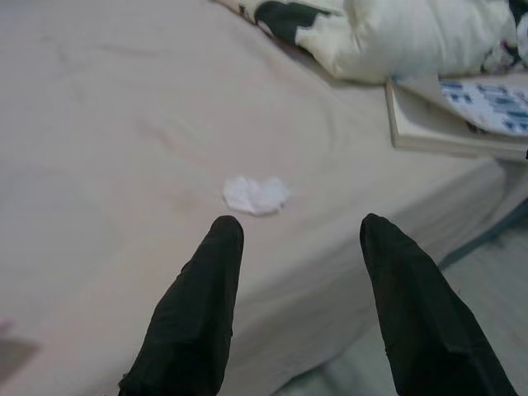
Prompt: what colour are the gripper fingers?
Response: black

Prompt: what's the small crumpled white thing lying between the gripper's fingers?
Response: a crumpled tissue

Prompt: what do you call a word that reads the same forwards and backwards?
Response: it's called a palindrome.

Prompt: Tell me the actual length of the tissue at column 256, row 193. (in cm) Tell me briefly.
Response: My estimate is 7.2 centimetres.

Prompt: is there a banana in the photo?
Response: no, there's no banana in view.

